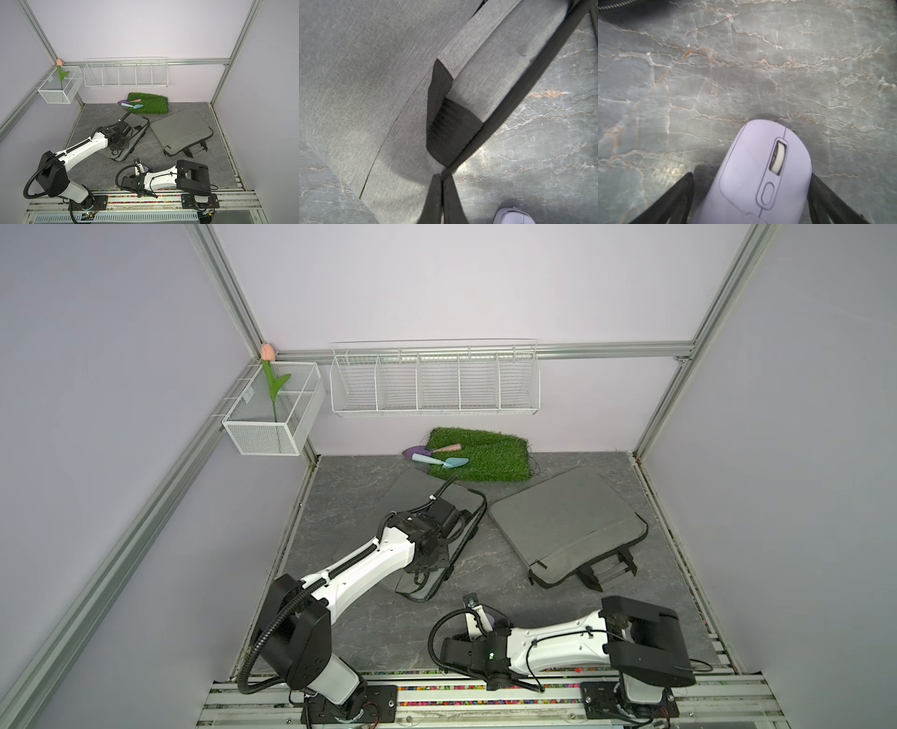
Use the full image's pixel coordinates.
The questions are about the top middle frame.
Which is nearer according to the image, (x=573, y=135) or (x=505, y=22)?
(x=505, y=22)

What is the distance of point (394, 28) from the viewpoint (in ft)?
0.38

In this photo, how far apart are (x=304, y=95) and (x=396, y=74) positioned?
11.1cm

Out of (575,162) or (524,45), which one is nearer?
(524,45)

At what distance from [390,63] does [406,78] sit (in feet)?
0.07

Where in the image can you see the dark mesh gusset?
(448,128)

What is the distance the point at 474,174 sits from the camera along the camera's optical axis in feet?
0.68

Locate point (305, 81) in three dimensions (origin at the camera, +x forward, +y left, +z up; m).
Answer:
(0.126, 0.160, 0.032)

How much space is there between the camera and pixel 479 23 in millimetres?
93

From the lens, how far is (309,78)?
125mm

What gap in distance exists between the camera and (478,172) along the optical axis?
0.21 m

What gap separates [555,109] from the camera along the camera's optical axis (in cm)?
20.4

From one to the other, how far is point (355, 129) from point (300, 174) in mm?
164

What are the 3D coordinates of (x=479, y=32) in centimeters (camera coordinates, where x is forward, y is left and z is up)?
(9.3, -2.2, 5.4)

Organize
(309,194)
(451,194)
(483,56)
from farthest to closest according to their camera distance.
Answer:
(309,194) > (483,56) > (451,194)

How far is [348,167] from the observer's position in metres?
0.14

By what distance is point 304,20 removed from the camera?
0.386 feet

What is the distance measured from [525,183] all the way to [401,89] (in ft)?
0.77
